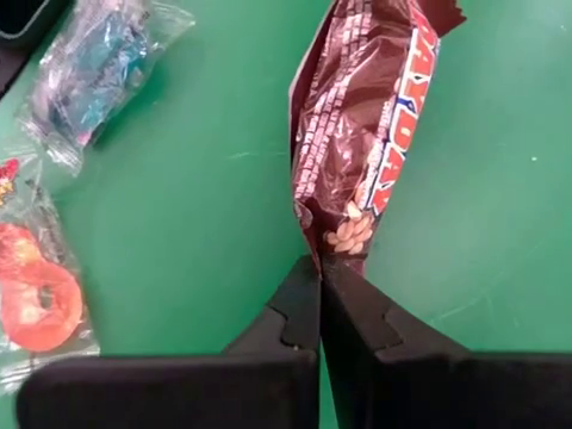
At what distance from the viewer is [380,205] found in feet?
0.337

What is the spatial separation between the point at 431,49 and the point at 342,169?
0.128ft

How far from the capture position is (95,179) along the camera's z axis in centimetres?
13.2

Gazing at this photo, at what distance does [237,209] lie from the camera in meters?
0.128

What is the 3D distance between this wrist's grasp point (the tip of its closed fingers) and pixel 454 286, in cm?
4.6

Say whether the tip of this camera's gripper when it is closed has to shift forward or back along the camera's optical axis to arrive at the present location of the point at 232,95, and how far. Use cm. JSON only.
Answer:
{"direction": "forward", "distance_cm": 2.6}

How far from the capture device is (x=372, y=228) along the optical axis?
0.340 feet

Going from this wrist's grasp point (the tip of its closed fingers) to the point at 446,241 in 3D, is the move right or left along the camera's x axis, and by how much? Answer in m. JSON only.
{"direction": "right", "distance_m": 0.043}

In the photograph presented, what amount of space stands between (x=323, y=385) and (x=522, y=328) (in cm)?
6.3

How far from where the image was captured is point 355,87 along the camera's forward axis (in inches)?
3.93

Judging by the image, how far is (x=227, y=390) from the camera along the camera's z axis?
3.5 cm

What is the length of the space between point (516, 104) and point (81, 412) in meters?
0.146

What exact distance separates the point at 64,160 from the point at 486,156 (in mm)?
141

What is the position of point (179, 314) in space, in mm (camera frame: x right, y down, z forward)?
(-34, 32, 123)

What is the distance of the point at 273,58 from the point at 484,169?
0.081 meters

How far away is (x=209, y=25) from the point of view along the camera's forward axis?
0.461 feet

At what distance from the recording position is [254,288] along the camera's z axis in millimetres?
123

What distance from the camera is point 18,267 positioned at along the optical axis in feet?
0.391

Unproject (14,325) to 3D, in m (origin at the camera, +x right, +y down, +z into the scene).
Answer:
(-0.084, 0.035, 0.118)

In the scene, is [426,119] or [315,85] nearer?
[315,85]

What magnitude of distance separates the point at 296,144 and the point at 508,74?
0.272 ft

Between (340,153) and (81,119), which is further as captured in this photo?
(81,119)

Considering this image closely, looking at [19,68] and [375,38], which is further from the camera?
[19,68]

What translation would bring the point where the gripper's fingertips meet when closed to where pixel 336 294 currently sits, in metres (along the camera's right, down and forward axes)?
(0.002, -0.002, -0.029)

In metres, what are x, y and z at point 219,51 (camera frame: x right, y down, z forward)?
(-0.024, -0.058, 0.139)
